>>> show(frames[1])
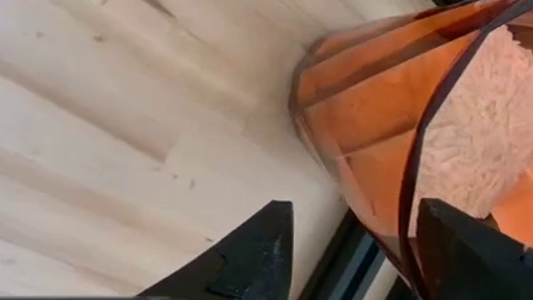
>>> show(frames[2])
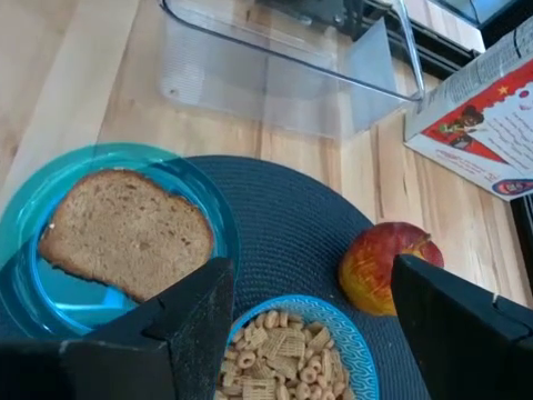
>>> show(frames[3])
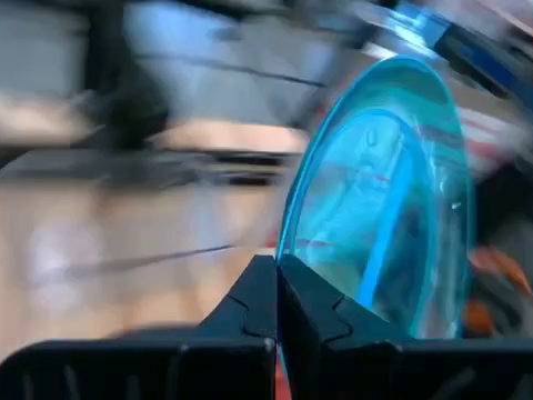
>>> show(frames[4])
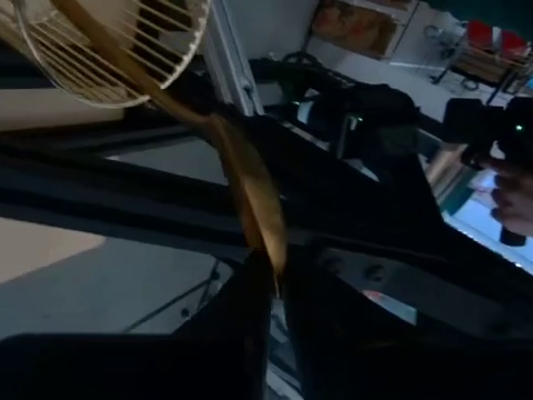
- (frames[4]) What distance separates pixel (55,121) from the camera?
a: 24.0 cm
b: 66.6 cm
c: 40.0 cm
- a
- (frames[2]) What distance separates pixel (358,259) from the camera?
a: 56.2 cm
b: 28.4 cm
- b
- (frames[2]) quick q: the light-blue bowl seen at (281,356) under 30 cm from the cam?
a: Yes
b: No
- a
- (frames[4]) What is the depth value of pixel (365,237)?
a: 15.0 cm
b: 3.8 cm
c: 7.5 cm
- a
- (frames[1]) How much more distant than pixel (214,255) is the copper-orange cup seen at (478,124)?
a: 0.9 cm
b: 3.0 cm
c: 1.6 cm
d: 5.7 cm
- d
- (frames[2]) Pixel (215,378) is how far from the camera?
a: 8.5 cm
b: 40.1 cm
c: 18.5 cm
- a
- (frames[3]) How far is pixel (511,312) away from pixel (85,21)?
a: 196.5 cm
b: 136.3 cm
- b
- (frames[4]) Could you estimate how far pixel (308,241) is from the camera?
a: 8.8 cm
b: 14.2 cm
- b
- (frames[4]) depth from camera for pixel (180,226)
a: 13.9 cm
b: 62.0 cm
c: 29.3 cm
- a
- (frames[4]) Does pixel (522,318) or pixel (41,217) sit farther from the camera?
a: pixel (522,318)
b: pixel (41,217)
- a
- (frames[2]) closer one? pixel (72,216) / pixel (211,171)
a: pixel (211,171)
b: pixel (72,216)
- b
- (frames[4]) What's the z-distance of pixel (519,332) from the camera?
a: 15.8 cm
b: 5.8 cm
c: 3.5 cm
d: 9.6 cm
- a
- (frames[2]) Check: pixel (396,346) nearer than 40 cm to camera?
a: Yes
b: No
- a
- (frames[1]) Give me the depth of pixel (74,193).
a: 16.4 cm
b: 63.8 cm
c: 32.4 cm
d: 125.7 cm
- a
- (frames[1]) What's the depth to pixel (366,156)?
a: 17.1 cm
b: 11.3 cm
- b
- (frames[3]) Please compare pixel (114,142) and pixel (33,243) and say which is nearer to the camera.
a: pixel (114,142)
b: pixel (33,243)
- b
